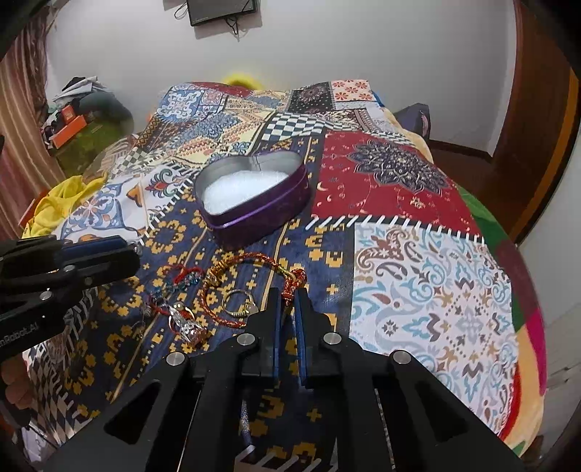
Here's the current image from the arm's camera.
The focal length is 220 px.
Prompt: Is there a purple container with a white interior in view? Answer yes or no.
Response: Yes

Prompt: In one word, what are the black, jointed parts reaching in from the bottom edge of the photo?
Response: Gripper

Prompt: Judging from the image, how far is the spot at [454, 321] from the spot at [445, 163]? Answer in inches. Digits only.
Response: 67

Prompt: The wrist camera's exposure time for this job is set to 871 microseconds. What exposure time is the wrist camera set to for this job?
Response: The exposure time is set to 871 microseconds.

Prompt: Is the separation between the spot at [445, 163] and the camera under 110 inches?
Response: yes

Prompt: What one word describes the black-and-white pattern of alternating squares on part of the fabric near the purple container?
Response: Checkered

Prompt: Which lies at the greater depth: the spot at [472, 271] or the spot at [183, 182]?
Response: spot at [183, 182]

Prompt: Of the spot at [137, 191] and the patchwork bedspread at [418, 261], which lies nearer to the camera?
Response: patchwork bedspread at [418, 261]

